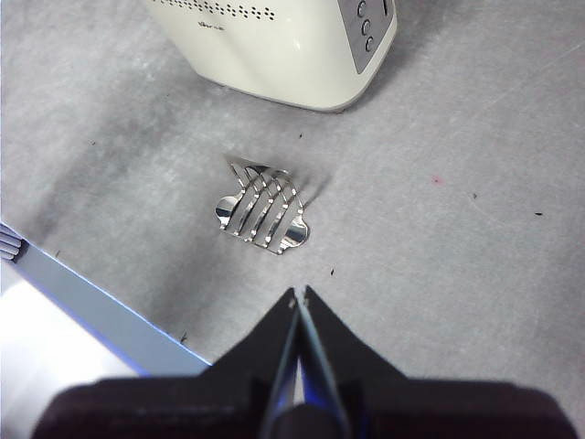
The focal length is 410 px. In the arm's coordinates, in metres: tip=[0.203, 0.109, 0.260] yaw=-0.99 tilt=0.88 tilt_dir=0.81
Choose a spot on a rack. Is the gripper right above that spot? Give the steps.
Rack: pixel (264, 206)
Going straight down, the gripper lands at: (378, 392)
Offset right in the picture ≈ -0.105 m
Offset up in the picture ≈ 0.184 m
Picture right, in the arm's axes = (cos(yaw), sin(yaw)) = (cos(-0.99), sin(-0.99)) = (0.549, -0.836)
Picture up, in the arm's axes = (-sin(yaw), cos(yaw)) = (0.836, 0.549)
Move = offset right * picture right + offset up * picture up = -0.105 * (0.549, -0.836) + 0.184 * (0.836, 0.549) = (0.096, 0.189) m
Goal = tip + move = (0.203, 0.109) + (0.096, 0.189) = (0.299, 0.298) m
Distance to move = sqrt(0.096^2 + 0.189^2) = 0.212 m
Lined up (within 0.02 m)? 0.212 >= 0.02, so no
